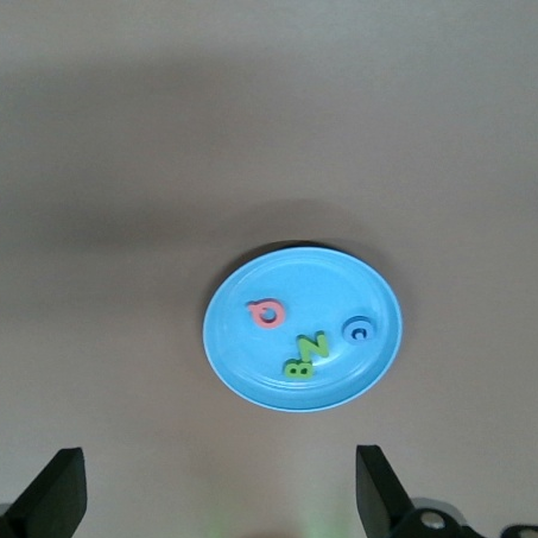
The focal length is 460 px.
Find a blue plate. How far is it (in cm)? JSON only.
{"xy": [302, 326], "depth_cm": 48.3}
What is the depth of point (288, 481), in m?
0.600
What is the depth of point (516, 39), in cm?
35.9
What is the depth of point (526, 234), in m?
0.434
